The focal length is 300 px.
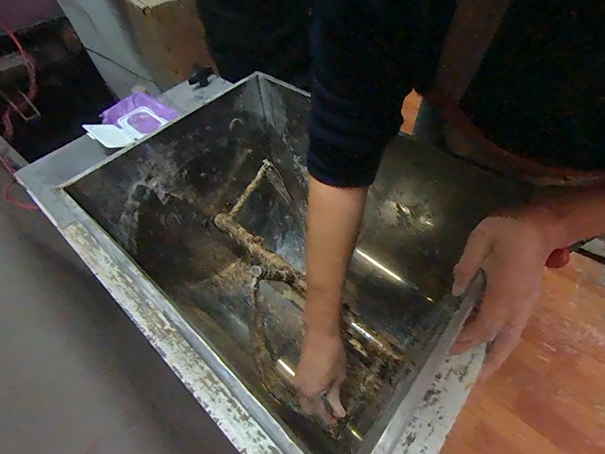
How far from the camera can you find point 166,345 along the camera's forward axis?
0.330 meters

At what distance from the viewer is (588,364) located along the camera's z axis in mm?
1001

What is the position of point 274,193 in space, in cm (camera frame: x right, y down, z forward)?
(-7.4, -9.0, 78.9)

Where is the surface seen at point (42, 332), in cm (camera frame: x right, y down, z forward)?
(-52.5, 21.2, 60.5)

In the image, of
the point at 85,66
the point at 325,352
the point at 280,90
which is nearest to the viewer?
the point at 325,352

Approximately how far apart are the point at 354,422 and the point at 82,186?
1.742ft

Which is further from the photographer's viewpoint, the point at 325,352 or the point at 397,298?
the point at 397,298

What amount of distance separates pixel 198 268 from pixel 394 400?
496 millimetres

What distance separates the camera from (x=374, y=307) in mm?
653

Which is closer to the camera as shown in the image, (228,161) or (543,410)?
(228,161)

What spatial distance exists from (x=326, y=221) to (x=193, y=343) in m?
0.216

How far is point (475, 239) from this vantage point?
0.305 metres

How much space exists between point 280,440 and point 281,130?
0.511 m

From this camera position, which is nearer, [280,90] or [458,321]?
[458,321]

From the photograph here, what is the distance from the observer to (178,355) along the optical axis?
1.058ft

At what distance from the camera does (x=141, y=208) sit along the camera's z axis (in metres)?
0.494

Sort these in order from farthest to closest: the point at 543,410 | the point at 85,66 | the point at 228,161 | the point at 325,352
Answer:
the point at 543,410, the point at 85,66, the point at 228,161, the point at 325,352

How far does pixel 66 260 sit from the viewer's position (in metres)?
0.621

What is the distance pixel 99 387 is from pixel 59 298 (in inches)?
8.52

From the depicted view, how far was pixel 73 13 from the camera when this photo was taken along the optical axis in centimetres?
72.1

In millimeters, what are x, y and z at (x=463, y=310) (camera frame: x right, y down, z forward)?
(147, 76, 273)

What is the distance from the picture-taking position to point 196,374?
31.1 centimetres

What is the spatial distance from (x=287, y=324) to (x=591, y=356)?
1.079 meters
